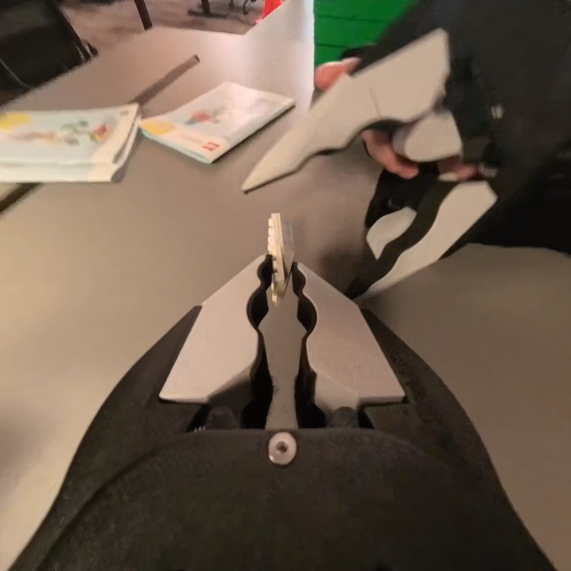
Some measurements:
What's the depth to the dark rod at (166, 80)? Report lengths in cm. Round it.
The camera is 38 cm from the dark rod at (166, 80).
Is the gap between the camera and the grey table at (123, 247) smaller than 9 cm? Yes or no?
no
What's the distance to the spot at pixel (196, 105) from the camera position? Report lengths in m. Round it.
The depth is 0.33 m.
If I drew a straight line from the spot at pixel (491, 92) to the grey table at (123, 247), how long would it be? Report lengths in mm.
Around 256 mm, point to point.
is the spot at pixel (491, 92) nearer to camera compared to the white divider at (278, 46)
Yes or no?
yes
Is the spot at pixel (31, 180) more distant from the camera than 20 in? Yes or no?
no
